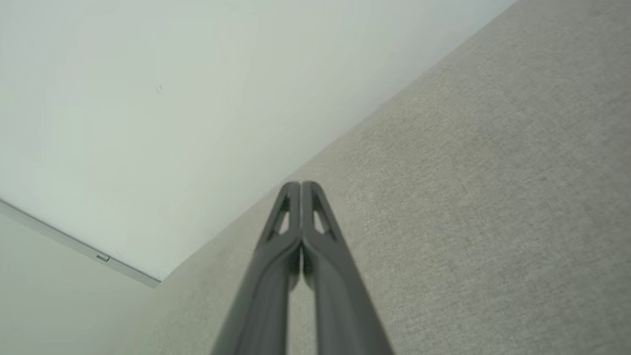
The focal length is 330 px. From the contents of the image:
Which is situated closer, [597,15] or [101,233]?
[597,15]

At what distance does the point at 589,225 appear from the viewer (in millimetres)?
182

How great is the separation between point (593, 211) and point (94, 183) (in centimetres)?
100.3

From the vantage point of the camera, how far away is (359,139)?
0.434 m

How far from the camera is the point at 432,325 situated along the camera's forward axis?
21.0 centimetres

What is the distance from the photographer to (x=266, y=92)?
2.173ft

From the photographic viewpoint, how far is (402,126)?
374 mm

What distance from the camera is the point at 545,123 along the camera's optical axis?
238mm

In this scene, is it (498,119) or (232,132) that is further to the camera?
(232,132)

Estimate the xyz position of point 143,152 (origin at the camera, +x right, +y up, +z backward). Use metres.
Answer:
(-0.421, 0.061, -0.775)

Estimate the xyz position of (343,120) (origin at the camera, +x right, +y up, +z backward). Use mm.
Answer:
(58, 123, -695)

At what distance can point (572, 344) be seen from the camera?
0.159 metres

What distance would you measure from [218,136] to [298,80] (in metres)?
0.228

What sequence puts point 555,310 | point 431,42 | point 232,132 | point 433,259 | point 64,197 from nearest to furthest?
point 555,310 < point 433,259 < point 431,42 < point 232,132 < point 64,197

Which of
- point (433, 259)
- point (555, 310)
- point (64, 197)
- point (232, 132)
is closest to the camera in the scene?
point (555, 310)

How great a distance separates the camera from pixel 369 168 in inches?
14.25

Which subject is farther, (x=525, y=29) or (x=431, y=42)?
(x=431, y=42)

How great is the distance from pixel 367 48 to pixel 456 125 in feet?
1.160

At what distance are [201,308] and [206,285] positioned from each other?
0.142 feet

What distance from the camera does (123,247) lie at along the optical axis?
101.8 centimetres

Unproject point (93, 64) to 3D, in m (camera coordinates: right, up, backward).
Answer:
(-0.461, 0.235, -0.644)

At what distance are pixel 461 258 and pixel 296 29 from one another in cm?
50.2

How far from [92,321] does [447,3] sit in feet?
3.937
